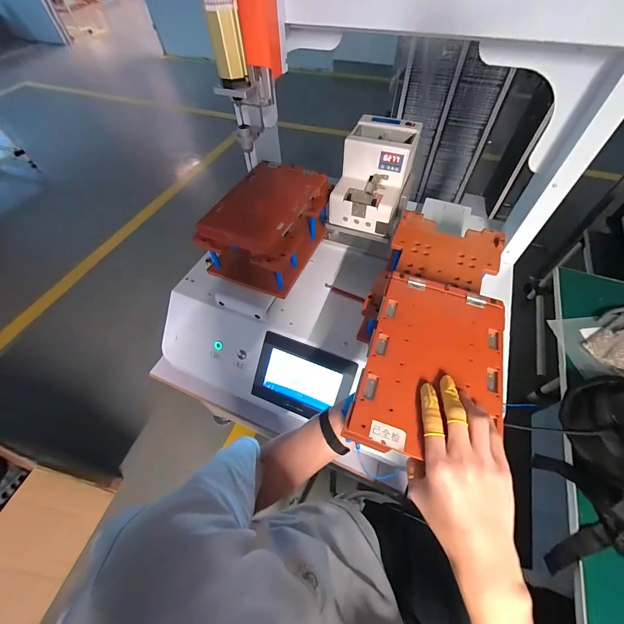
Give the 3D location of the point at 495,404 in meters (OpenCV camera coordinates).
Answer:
(0.211, 0.106, 0.335)

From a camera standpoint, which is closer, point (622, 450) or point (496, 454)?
point (496, 454)

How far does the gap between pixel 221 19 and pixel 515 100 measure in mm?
1415

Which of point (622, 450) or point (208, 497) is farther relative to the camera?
point (622, 450)

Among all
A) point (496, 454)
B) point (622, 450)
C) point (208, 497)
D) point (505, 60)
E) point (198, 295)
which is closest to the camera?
point (208, 497)

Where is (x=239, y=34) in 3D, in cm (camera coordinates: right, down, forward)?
(-10.8, -41.1, 43.1)

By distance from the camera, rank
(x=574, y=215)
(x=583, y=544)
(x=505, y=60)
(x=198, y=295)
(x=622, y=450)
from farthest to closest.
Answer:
1. (x=574, y=215)
2. (x=198, y=295)
3. (x=505, y=60)
4. (x=622, y=450)
5. (x=583, y=544)

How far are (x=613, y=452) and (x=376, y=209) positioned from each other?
20.93 inches

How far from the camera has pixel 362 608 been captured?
415 mm

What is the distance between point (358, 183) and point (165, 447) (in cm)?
113.7

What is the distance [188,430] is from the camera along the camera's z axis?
3.719ft

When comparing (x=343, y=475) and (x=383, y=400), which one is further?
(x=343, y=475)

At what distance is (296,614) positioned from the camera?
0.690ft

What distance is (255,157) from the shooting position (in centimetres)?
74.7

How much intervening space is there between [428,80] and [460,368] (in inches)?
46.43

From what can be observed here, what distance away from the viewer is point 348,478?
41.06 inches

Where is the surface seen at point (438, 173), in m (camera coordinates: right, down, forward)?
(0.562, -0.616, 1.293)

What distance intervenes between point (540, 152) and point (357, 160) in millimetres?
346

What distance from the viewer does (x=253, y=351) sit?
0.625 metres

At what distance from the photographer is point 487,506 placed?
26.3 cm

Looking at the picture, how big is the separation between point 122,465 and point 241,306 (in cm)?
88.5

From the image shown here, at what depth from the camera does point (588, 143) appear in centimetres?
47.6

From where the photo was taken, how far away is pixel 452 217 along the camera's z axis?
0.737 m
